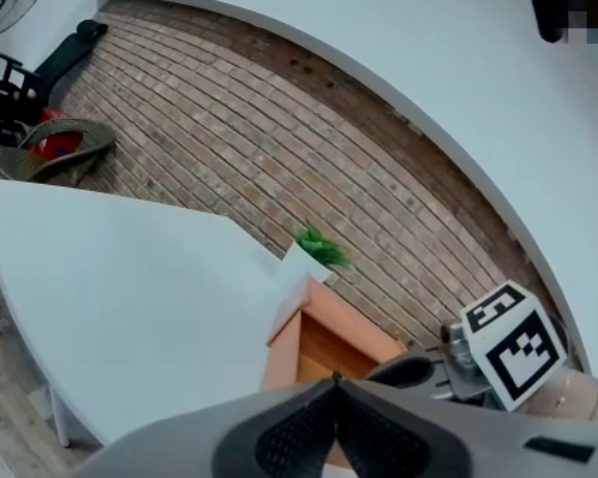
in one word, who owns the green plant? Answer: unknown
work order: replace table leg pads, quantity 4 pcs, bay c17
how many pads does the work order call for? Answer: 4 pcs
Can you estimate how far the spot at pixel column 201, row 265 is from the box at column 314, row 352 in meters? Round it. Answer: Around 0.22 m, point to point.
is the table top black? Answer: no, the table top is white.
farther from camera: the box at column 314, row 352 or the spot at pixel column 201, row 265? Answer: The spot at pixel column 201, row 265 is the farther one.
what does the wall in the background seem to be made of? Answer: it seems to be made of bricks.
